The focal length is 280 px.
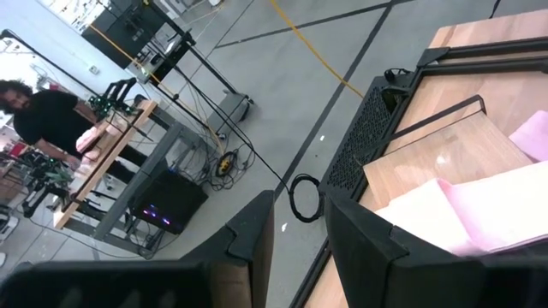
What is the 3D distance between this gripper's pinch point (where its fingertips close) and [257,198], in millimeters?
21

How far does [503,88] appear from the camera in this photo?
1.841ft

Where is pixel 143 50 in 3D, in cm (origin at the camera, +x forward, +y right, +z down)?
(233.0, -112.3, -89.6)

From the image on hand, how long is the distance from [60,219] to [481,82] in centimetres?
265.8

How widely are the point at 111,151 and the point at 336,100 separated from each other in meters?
1.87

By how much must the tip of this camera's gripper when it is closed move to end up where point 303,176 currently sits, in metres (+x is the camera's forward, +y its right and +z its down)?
(1.528, 0.151, 0.099)

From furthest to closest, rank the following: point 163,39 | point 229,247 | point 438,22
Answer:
1. point 163,39
2. point 438,22
3. point 229,247

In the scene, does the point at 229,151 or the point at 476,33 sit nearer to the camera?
the point at 476,33

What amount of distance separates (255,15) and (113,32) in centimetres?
287.4

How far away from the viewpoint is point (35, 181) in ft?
7.30

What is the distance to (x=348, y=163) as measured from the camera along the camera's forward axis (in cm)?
101.9

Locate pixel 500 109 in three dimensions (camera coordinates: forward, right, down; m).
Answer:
(0.542, 0.444, -0.094)

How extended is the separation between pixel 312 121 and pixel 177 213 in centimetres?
143.7

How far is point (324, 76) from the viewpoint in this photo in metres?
2.50

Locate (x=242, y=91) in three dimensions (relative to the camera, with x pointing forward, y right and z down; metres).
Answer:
(3.328, -0.400, -0.787)

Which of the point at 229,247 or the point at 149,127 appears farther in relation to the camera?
the point at 149,127

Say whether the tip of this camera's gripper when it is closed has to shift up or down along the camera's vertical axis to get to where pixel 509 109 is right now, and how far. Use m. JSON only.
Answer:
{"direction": "up", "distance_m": 0.111}

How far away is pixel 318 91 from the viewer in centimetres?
243.6

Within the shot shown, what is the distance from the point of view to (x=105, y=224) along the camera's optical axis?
7.716ft

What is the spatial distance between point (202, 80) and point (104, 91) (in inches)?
50.35

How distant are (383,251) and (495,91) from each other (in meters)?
0.68

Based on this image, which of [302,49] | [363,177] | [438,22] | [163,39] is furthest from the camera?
[302,49]

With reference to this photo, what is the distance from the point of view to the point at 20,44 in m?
2.33

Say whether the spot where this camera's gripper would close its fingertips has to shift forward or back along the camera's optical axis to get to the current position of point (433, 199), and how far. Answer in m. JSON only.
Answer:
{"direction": "forward", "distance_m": 0.216}

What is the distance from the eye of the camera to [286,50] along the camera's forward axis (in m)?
3.24

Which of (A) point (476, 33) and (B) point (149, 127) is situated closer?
(A) point (476, 33)

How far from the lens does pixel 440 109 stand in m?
0.62
